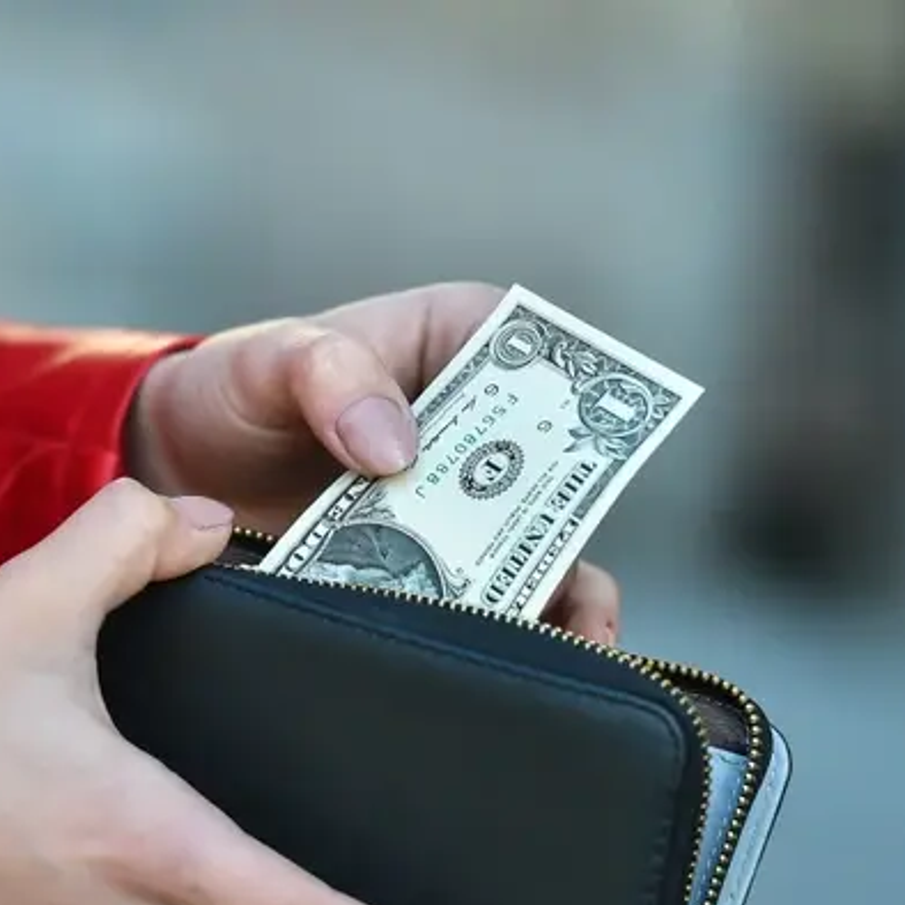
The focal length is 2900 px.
Estimate the true distance between the paper money located at [499, 465] and the black wallet located at [472, 798].
16.8 cm

So how far away from us is the black wallet located at [472, 798] in this picture?
79.9 cm

Which object, pixel [630, 403] or pixel [499, 844], has more distance to the camera?
pixel [630, 403]

Quick one: depth of the paper money?
93.4 cm

If I'm looking through this camera, how far away is pixel [159, 531]?
81.5 cm

Estimate the distance from the camera to pixel [152, 871].
78.9 cm

